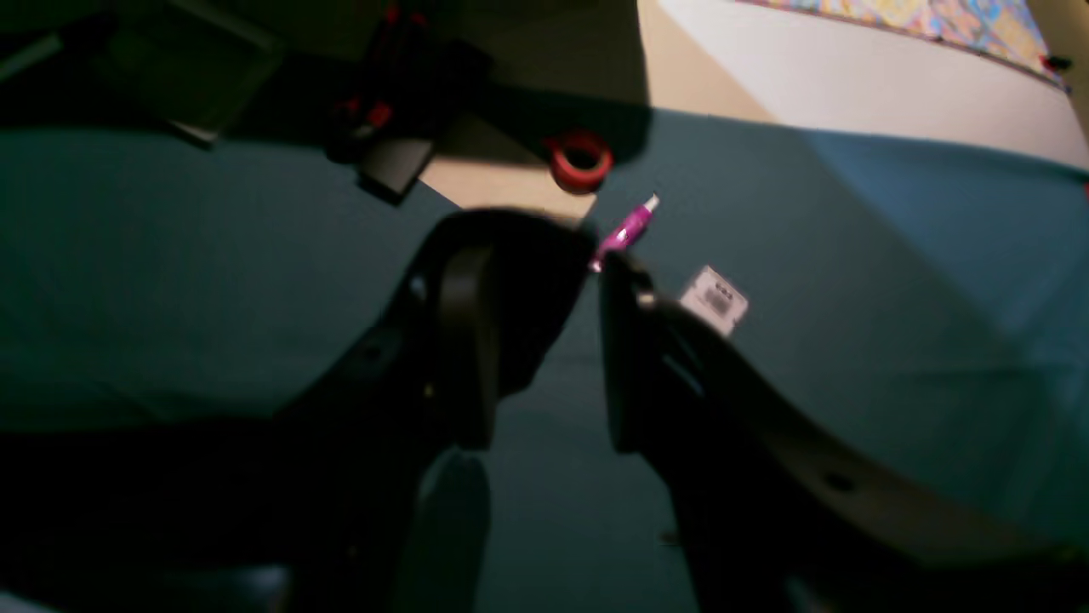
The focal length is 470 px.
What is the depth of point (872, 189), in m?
0.459
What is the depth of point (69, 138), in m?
0.316
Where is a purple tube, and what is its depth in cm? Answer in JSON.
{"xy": [625, 235], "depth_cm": 37.4}
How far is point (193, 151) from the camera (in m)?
0.333
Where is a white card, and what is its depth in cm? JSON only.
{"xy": [712, 299], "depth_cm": 37.0}
